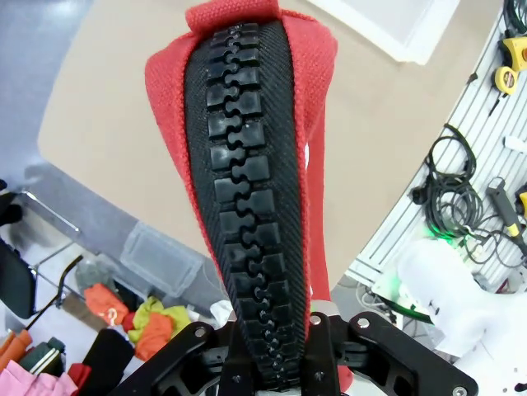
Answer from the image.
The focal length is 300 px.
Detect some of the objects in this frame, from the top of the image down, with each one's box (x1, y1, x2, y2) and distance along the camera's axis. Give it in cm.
1. white plastic tray: [308, 0, 459, 65]; 36.6 cm
2. yellow tape measure: [494, 66, 519, 95]; 46.1 cm
3. coiled black cable: [412, 124, 486, 238]; 58.0 cm
4. black yellow tool: [487, 177, 527, 257]; 54.9 cm
5. black chair: [0, 192, 82, 328]; 112.0 cm
6. clear plastic bin: [119, 223, 206, 297]; 152.0 cm
7. orange cloth: [84, 284, 129, 326]; 136.5 cm
8. yellow-green cloth: [128, 296, 190, 344]; 143.6 cm
9. orange cloth: [135, 313, 174, 361]; 139.4 cm

